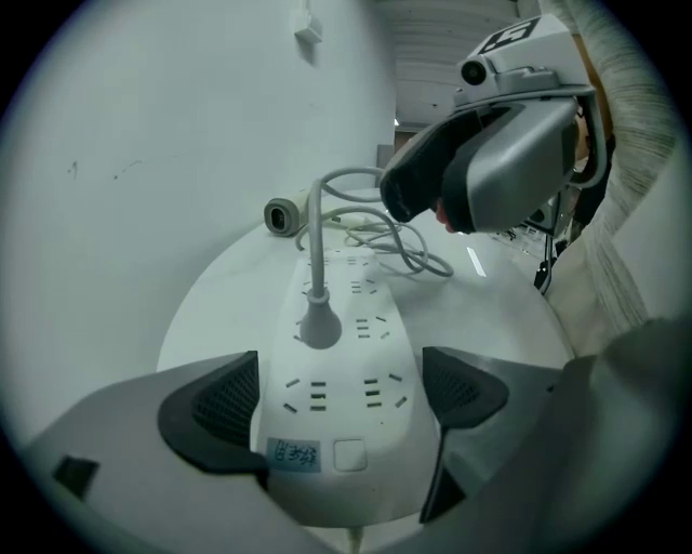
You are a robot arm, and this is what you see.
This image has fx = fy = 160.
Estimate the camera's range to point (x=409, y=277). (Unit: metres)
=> approximately 0.196 metres
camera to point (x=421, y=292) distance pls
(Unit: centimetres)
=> approximately 17.4 centimetres
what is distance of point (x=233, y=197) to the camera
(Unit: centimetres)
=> approximately 26.8 centimetres
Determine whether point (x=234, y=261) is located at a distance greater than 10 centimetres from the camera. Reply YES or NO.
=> YES
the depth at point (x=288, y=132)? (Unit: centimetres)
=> approximately 33.1 centimetres
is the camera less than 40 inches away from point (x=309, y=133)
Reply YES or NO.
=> YES
